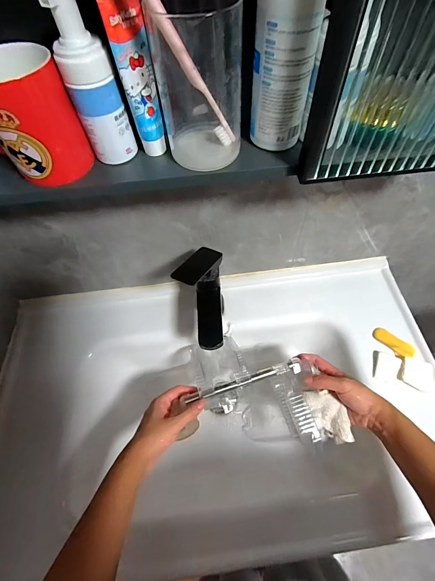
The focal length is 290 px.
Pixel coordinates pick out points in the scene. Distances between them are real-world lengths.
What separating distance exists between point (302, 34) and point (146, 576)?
2.324ft

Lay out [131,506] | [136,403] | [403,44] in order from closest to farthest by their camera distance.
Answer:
1. [403,44]
2. [131,506]
3. [136,403]

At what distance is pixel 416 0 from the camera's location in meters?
0.24

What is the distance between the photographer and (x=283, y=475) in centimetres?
57.6

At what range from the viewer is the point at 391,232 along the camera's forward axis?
580mm

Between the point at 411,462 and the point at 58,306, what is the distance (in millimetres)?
662

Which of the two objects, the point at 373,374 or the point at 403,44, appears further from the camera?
the point at 373,374

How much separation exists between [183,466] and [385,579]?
1075 mm

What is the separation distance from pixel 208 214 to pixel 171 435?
34.4 centimetres

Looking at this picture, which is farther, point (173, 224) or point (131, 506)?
point (173, 224)

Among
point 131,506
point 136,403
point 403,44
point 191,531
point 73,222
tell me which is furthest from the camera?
point 136,403

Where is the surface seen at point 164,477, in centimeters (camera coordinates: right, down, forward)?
(-9.7, 34.3, 54.7)

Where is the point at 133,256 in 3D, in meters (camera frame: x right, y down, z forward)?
(-0.157, -0.064, 0.551)

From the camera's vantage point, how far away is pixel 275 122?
29.8 cm

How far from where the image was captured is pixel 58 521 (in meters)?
0.46

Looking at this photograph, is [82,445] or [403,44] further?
[82,445]

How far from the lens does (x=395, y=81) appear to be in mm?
298

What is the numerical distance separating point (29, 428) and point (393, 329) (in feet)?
2.33

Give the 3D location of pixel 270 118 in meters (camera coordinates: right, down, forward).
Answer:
(0.056, -0.178, 0.296)

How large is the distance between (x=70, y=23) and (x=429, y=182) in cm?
53.1

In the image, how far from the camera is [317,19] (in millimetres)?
228

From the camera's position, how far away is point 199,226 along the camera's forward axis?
50.2 cm

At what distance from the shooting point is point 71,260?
21.29 inches
